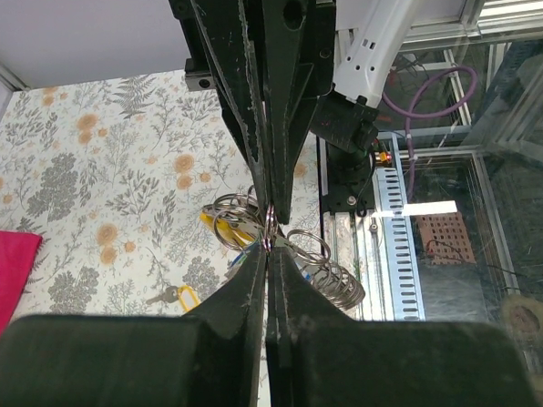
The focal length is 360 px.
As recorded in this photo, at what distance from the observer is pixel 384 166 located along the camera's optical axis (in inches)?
22.80

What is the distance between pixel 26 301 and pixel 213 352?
0.69 metres

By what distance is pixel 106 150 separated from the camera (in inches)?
27.52

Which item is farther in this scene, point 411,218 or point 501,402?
point 411,218

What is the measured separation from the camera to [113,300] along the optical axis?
55.4 centimetres

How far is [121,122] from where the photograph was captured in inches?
28.64

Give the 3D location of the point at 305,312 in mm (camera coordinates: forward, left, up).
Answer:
(79, -8, -25)

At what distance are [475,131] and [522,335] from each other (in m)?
0.32

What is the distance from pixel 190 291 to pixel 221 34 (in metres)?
0.46

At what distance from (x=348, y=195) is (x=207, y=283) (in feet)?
0.84

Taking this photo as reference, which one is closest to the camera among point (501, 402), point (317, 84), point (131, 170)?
point (501, 402)

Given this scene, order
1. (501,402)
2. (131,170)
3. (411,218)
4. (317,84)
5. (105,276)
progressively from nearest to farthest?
1. (501,402)
2. (317,84)
3. (411,218)
4. (105,276)
5. (131,170)

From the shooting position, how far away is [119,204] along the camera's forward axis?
63.4 centimetres

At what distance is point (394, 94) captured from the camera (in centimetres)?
64.9

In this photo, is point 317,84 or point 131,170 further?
point 131,170

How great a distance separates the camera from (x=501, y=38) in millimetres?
671

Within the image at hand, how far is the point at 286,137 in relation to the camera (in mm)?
144

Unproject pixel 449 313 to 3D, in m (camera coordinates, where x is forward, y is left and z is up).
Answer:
(0.462, -0.236, -0.146)

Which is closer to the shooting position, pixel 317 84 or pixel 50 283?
pixel 317 84

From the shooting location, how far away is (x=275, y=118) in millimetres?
138

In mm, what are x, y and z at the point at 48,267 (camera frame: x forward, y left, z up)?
(602, 381, -109)

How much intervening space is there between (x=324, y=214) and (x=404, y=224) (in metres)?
0.12

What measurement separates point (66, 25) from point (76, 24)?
24 mm
